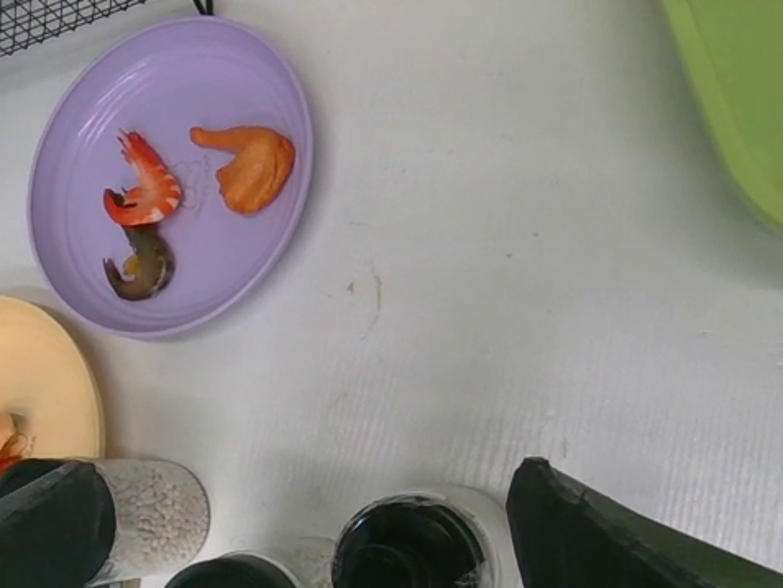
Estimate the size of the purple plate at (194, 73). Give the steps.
Real span ≈ 19.5 cm
Opposite edges: (57, 291), (286, 62)
Apparent span = √((286 - 57)² + (291 - 62)²) = 324 px
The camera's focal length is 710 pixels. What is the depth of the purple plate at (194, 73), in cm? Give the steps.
Distance from the camera = focal length · real span / apparent span = 710 · 19.5 / 324 = 42.7 cm
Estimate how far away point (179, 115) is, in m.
0.44
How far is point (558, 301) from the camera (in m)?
0.35
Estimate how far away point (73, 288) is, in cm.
44.6
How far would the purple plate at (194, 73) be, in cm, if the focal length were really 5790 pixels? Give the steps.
Distance from the camera = focal length · real span / apparent span = 5790 · 19.5 / 324 = 348.5 cm
